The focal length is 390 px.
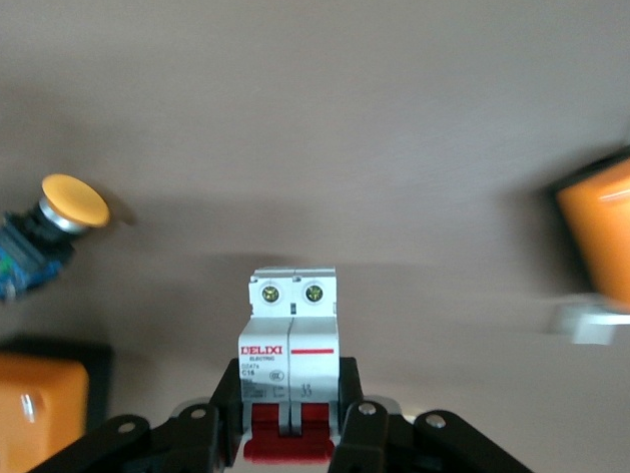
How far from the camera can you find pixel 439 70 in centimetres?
24.3

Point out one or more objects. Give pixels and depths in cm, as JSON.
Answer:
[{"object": "orange-capped push button", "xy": [39, 231], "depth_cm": 23.0}, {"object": "circuit breaker", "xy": [291, 341], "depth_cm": 13.7}]

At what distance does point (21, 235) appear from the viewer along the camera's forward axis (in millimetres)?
229

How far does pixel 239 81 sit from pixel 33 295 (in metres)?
0.201

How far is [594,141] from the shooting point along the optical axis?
9.63 inches

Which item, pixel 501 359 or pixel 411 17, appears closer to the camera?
pixel 411 17

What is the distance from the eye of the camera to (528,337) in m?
0.259

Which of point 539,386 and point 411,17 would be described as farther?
point 539,386

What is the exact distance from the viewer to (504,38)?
240 mm

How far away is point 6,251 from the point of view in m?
0.229

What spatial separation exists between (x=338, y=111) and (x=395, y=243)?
0.303 feet

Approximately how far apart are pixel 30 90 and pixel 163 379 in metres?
0.209

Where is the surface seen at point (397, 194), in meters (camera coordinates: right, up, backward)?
(0.053, 0.027, -0.252)

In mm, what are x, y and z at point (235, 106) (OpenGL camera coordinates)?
(-51, 83, -248)

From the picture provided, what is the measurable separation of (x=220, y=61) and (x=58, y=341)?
0.217 m

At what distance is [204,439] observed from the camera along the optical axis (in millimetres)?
101

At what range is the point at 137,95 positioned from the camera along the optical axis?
0.249m
